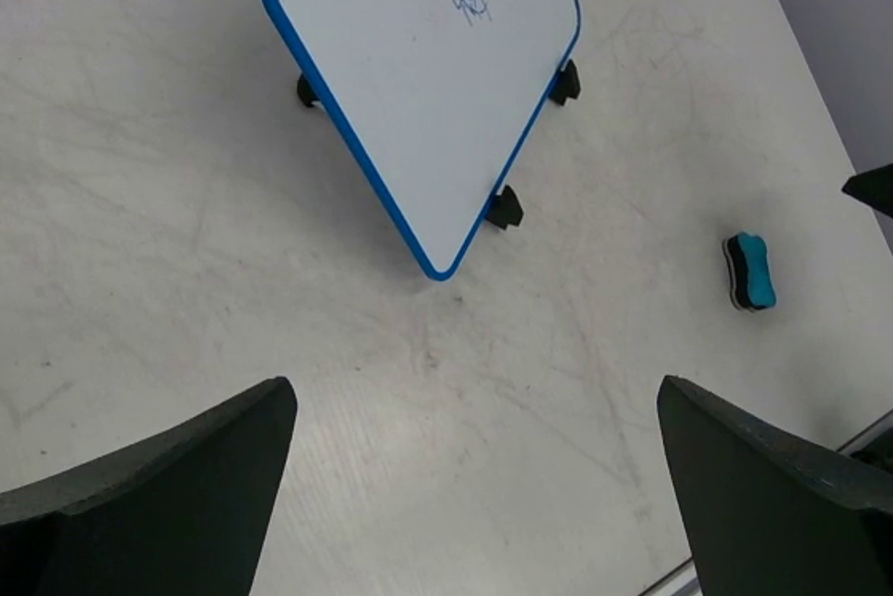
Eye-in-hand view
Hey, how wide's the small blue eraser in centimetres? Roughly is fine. 4 centimetres
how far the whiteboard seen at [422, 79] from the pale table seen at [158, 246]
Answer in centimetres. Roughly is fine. 18 centimetres
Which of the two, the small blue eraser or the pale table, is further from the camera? The small blue eraser
